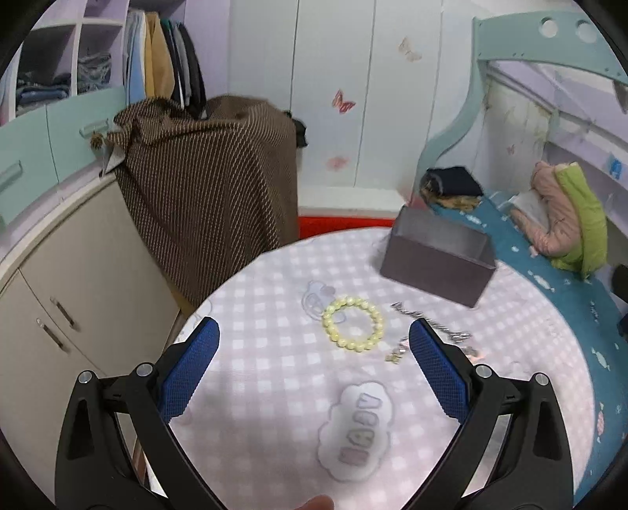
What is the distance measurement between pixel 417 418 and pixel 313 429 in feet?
0.297

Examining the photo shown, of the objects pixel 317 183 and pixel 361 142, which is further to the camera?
pixel 317 183

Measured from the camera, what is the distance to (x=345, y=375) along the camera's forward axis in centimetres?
20.0

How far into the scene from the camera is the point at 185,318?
0.991m

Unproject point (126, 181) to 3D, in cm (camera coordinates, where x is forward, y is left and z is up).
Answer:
(55.3, 58.3, 21.9)

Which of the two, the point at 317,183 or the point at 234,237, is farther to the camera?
the point at 317,183

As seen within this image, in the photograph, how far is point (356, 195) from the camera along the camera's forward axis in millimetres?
1271

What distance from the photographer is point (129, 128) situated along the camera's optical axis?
48.8 cm

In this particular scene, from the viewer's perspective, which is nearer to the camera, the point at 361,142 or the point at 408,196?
the point at 361,142

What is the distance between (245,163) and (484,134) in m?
1.479

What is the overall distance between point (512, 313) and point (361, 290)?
0.758 feet

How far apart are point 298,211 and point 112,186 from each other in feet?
2.694

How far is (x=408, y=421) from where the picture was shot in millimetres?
159

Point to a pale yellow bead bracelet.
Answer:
(352, 327)

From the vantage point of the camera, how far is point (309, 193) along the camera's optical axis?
4.205 ft

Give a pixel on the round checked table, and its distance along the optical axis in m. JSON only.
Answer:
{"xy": [274, 399], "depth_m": 0.177}

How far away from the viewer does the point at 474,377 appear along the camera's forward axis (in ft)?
0.199

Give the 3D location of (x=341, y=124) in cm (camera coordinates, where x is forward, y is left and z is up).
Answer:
(116.7, -14.6, 69.2)

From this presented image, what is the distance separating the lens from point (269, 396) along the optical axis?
180mm
